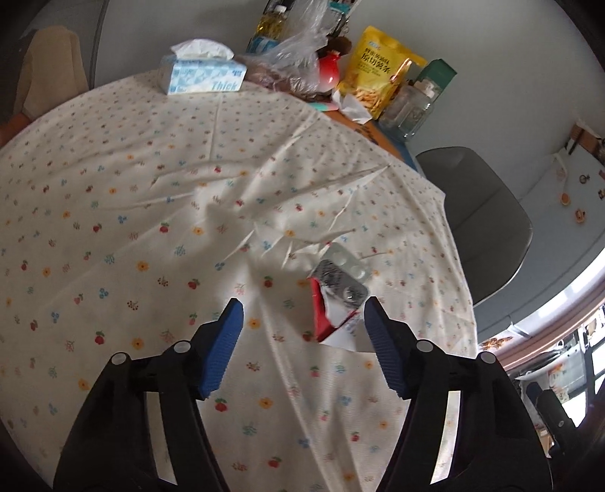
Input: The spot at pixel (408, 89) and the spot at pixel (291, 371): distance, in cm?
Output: 76.8 cm.
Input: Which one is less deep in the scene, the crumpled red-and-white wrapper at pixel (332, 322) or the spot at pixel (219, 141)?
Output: The crumpled red-and-white wrapper at pixel (332, 322).
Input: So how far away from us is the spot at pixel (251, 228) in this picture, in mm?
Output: 178 mm.
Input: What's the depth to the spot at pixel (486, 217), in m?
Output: 0.539 m.
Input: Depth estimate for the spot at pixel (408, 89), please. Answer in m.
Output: 0.549 m.
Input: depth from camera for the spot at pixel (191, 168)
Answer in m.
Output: 0.192 m.
